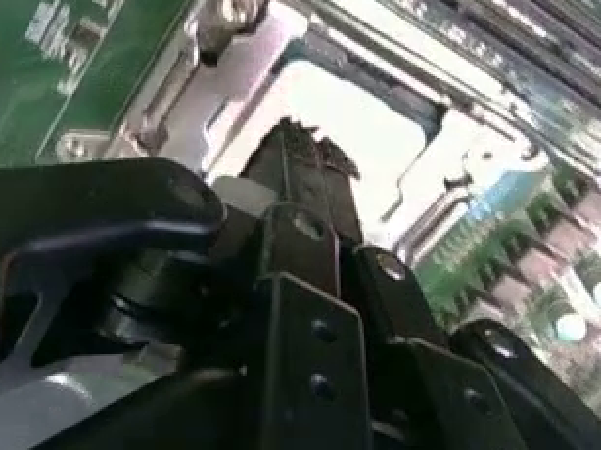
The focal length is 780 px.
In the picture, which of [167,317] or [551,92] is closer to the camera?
[167,317]

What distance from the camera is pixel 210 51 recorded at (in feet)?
0.541

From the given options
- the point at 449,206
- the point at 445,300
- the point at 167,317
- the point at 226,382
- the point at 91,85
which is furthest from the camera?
the point at 445,300

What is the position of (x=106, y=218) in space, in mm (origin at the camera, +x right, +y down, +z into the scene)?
(-24, -1, 95)

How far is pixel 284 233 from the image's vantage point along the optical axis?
0.118 m

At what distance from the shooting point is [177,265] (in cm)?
10.6

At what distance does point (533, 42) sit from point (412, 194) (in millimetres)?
44

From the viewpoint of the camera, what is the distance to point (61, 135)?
0.580 ft

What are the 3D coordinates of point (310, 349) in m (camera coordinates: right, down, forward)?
(0.001, 0.014, 0.088)

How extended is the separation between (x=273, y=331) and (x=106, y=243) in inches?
0.95

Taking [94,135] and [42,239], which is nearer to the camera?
[42,239]

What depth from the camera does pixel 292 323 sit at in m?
0.090

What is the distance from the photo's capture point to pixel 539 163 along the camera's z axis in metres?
0.195

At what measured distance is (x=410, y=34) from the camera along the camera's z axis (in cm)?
17.1

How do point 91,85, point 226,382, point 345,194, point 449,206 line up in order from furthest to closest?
point 449,206
point 91,85
point 345,194
point 226,382

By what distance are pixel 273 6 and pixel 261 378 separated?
0.099 metres

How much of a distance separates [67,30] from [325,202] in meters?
0.072

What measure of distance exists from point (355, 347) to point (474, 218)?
118 millimetres

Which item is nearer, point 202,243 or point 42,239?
point 42,239

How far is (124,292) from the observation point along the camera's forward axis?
104mm

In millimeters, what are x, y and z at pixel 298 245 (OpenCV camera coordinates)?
(0, 3, 117)

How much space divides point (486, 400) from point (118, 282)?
0.049 metres

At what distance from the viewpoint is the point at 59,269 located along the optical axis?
0.091m
